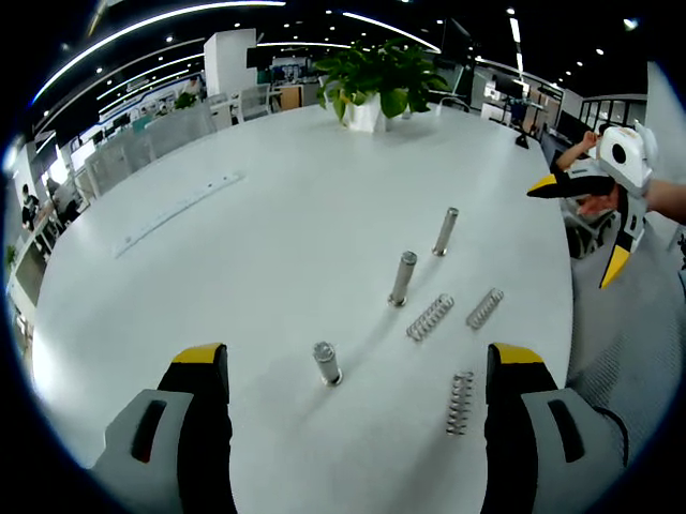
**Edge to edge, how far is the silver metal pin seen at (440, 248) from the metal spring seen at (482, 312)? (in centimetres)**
6.9 centimeters

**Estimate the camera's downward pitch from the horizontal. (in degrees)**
46°

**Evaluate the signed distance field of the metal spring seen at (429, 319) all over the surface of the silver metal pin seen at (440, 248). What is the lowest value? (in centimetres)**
6.4 centimeters

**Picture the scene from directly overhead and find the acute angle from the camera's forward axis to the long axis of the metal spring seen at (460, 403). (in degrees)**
19°

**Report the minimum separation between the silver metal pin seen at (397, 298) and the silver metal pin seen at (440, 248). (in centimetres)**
7.5 centimeters

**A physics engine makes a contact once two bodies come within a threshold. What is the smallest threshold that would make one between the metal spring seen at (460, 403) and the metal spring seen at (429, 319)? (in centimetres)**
4.4 centimeters

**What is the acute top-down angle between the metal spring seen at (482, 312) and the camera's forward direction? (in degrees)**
56°

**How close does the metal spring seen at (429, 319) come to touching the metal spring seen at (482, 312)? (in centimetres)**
1.8 centimeters

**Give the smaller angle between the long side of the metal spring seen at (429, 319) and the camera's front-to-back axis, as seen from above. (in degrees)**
52°

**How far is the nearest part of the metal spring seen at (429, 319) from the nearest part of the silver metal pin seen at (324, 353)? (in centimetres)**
6.1 centimeters

